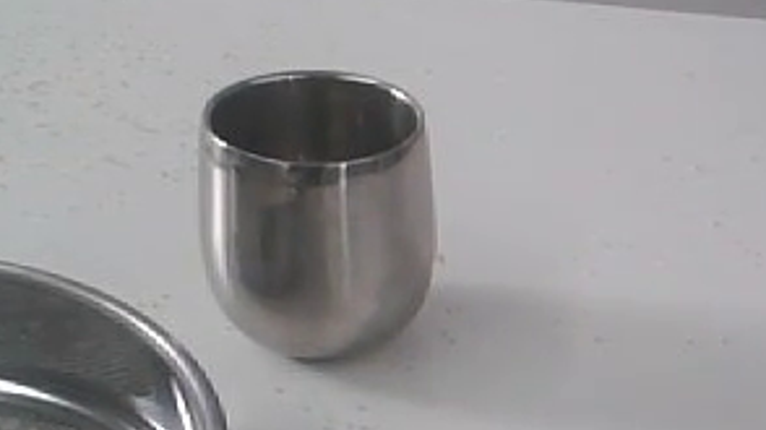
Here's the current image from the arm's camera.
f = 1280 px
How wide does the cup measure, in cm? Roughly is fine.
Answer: about 7 cm
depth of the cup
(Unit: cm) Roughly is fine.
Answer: about 37 cm
